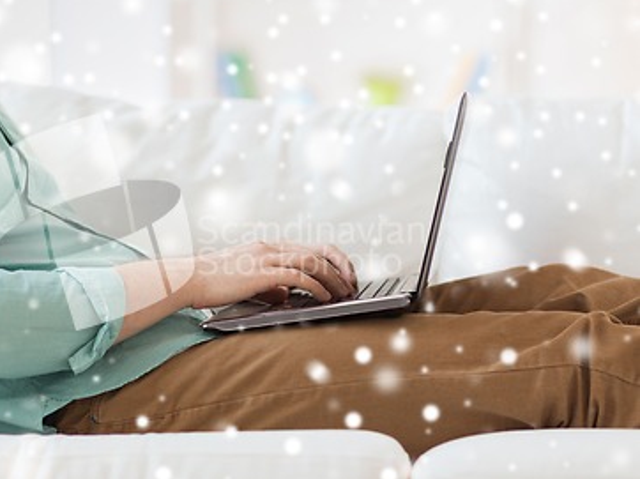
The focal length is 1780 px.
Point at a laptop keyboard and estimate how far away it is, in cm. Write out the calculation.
Pixel: (310, 301)
Edge pixels: (214, 317), (414, 283)
Size in the image = √((414 − 214)² + (317 − 283)²) = 203 px
Physical size ≈ 21.0 cm
Distance = focal length × physical size ÷ size in the image = 1780 × 21.0 ÷ 203 = 184.1 cm
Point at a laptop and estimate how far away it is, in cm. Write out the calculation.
Pixel: (368, 292)
Edge pixels: (223, 331), (467, 105)
Size in the image = √((467 − 223)² + (331 − 105)²) = 333 px
Physical size ≈ 32.3 cm
Distance = focal length × physical size ÷ size in the image = 1780 × 32.3 ÷ 333 = 172.7 cm
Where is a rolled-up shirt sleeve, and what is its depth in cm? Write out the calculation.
Pixel: (94, 310)
Edge pixels: (87, 368), (94, 269)
Size in the image = √((94 − 87)² + (368 − 269)²) = 99 px
Physical size ≈ 9.3 cm
Distance = focal length × physical size ÷ size in the image = 1780 × 9.3 ÷ 99 = 167.2 cm
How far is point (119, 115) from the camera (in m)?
2.252
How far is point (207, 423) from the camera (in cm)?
167.4
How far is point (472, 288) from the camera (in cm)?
189.9
